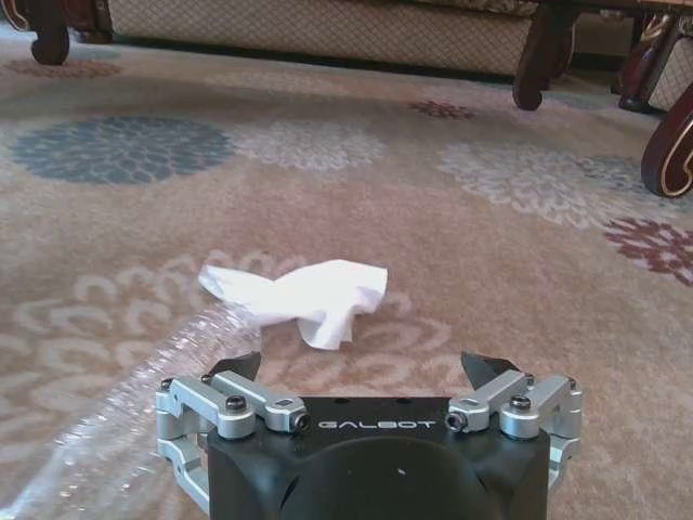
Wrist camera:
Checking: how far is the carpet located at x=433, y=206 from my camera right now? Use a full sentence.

The carpet located at x=433, y=206 is at a depth of 67.7 cm.

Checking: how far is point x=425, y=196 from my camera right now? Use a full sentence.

Point x=425, y=196 is at a depth of 70.8 cm.

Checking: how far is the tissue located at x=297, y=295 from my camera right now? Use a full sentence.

The tissue located at x=297, y=295 is at a depth of 39.9 cm.

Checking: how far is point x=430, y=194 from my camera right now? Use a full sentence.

Point x=430, y=194 is at a depth of 71.5 cm.

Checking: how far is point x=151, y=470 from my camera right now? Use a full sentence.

Point x=151, y=470 is at a depth of 27.8 cm.

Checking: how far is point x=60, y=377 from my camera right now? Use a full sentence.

Point x=60, y=377 is at a depth of 33.5 cm.

